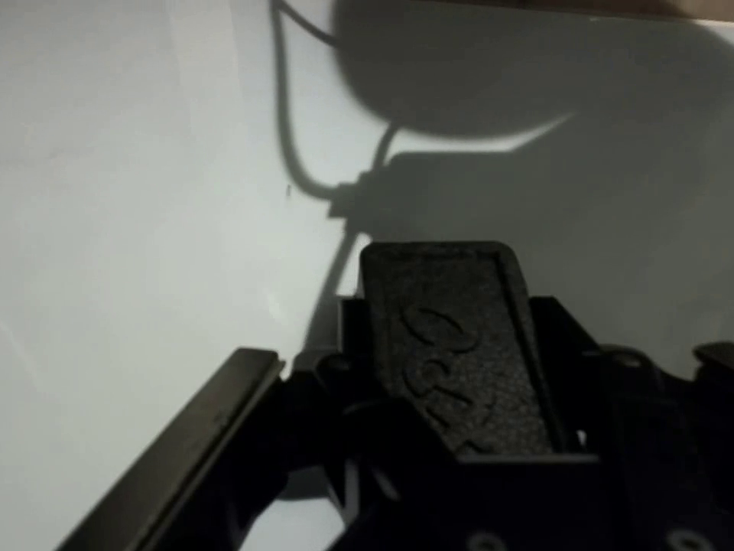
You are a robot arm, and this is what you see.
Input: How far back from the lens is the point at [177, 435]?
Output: 9.6 cm.
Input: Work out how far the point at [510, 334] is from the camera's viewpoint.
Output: 14.9 cm.
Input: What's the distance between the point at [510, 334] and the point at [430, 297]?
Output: 2.3 cm.
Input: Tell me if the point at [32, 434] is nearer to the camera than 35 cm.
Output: Yes.
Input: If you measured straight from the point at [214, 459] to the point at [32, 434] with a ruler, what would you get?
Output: 15.7 cm.
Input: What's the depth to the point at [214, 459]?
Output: 9.1 cm.
